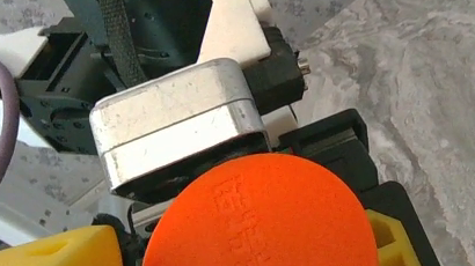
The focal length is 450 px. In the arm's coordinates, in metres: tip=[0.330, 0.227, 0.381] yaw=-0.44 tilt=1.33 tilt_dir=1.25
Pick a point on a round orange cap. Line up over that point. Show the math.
Round orange cap: at (262, 252)
Going straight down, the gripper lands at: (309, 244)
Gap right in the image ≈ -0.008 m
Gap up in the image ≈ -0.003 m
Image right, in the arm's axes = (cos(yaw), sin(yaw)) = (cos(-0.44), sin(-0.44)) = (0.905, -0.426)
Image up, in the arm's axes = (-sin(yaw), cos(yaw)) = (0.426, 0.905)
Move = gap right × image right + gap up × image up = -0.008 × (0.905, -0.426) + (-0.003) × (0.426, 0.905) = (-0.009, 0.001) m
New position = tip + move = (0.330, 0.227) + (-0.009, 0.001) = (0.321, 0.228) m
Distance to move = √((-0.009)² + 0.001²) = 0.009 m
Lined up already (within 0.02 m)? 0.009 < 0.02, so yes
